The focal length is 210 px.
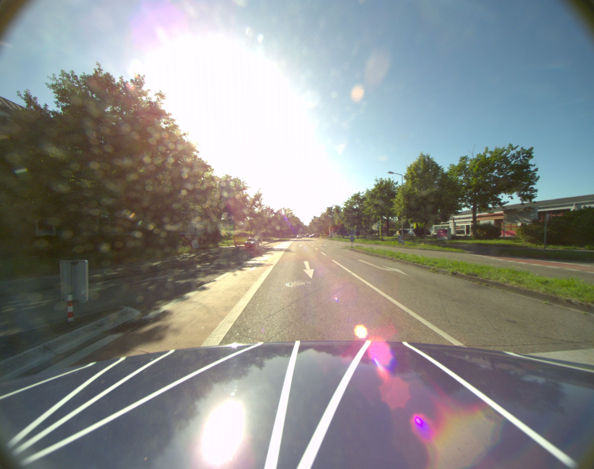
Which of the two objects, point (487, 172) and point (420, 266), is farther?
point (487, 172)

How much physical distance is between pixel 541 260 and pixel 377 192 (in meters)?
20.6

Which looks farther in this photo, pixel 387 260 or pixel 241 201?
pixel 241 201

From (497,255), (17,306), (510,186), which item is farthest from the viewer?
(510,186)

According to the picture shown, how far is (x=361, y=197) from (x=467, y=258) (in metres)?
32.1

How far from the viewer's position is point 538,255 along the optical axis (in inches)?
524

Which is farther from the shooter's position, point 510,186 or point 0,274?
point 510,186

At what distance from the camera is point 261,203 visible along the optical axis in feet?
125

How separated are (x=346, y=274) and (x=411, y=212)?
1673 centimetres

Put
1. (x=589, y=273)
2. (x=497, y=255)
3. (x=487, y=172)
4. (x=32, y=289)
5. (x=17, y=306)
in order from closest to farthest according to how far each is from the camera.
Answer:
(x=17, y=306) → (x=32, y=289) → (x=589, y=273) → (x=497, y=255) → (x=487, y=172)

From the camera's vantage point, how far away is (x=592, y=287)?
6.13 metres

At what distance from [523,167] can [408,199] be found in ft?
40.3

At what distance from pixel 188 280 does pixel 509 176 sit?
29369mm

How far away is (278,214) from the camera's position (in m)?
75.2

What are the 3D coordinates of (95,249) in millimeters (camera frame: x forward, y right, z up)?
(14713, -14318, -899)

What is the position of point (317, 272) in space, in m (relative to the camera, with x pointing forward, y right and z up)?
(9.02, 0.84, -1.56)

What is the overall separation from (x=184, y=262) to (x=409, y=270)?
13.6m

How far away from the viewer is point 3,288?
750cm

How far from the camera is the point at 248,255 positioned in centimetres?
1901

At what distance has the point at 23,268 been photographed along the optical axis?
9.16 metres

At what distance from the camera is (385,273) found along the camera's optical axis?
857cm

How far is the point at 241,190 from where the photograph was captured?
36737 mm

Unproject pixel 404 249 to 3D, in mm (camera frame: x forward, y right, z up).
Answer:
(21755, 11129, -1270)
